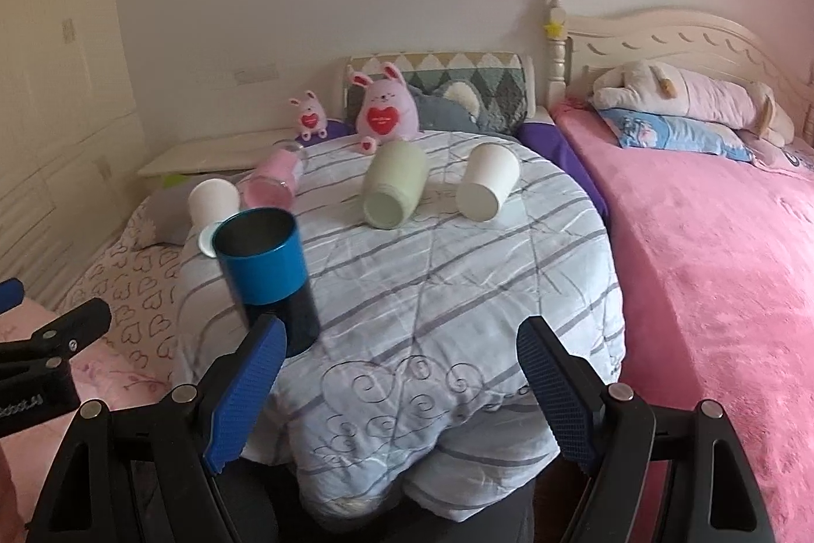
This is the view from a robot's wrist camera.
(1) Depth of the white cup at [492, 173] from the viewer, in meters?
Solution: Around 0.398 meters.
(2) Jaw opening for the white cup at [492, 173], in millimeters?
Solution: I'd estimate 56 millimeters.
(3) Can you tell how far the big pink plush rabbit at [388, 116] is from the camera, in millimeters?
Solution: About 605 millimeters from the camera.
